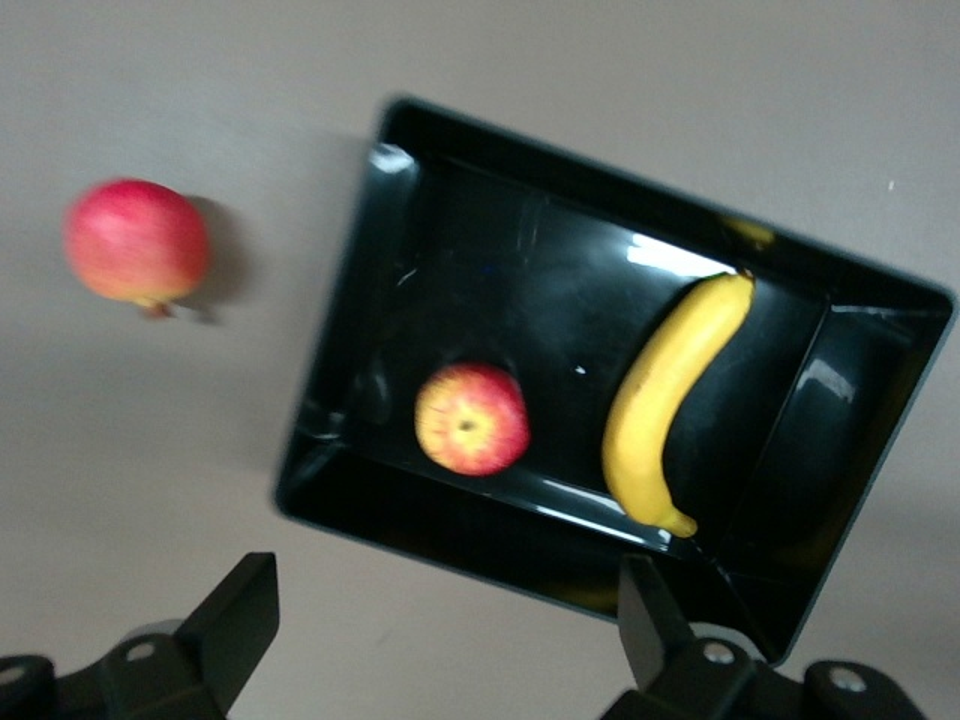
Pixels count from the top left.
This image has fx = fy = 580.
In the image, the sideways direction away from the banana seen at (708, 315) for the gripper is left.
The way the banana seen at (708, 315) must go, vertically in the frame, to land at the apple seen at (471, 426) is down.
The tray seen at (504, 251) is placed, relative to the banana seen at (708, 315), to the left in this shot.
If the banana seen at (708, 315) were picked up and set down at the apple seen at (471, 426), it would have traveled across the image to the left.
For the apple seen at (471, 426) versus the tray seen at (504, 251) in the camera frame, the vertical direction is down.
